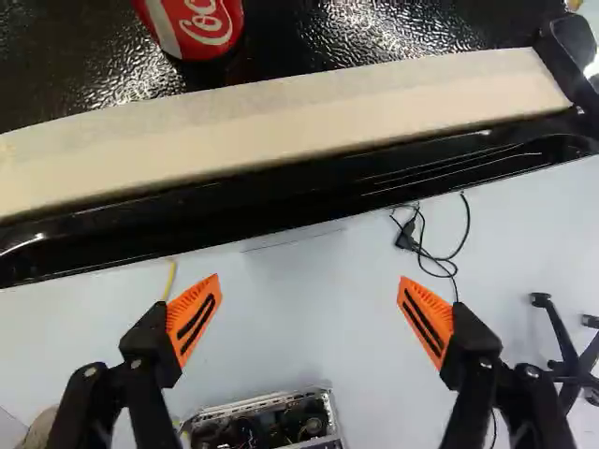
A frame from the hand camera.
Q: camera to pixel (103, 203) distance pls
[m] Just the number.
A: 0.134
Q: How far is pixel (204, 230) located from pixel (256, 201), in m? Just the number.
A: 0.041
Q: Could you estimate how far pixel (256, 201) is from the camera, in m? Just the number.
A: 0.140
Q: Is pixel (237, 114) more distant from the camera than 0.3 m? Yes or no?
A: no
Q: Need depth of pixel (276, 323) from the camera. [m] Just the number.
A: 0.904
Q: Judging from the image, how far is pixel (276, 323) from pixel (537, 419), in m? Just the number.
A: 0.902
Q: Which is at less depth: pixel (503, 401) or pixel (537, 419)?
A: pixel (537, 419)
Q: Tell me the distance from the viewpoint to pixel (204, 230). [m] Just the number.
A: 0.147
